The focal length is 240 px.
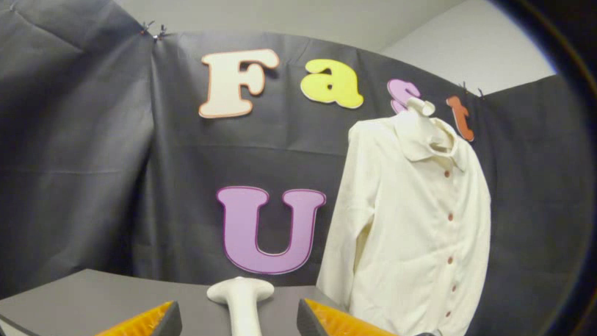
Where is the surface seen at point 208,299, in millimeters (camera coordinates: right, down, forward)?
(-140, 247, 319)

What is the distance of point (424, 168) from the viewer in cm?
42.3

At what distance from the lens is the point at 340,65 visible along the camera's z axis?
0.893 meters

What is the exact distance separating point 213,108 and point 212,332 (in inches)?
27.40

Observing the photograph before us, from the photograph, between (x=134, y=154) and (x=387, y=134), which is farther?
(x=134, y=154)

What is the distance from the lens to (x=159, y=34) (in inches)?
29.43

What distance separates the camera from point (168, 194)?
2.018 feet

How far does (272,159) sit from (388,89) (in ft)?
2.081

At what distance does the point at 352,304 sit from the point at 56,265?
23.64 inches

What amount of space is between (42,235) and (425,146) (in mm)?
808

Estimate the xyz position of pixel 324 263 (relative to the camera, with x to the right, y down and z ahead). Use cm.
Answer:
(5.7, 20.2, 42.1)

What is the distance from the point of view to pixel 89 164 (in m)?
0.410

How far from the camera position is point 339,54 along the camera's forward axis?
3.043 feet

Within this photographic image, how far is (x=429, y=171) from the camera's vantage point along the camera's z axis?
426 mm

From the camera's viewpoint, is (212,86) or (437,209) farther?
(212,86)

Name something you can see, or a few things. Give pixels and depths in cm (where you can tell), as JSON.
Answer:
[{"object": "steamer", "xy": [244, 326]}, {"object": "shirt", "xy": [415, 223], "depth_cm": 38.2}]

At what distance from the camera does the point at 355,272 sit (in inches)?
13.65

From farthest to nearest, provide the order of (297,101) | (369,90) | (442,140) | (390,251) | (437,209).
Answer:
1. (369,90)
2. (297,101)
3. (442,140)
4. (437,209)
5. (390,251)
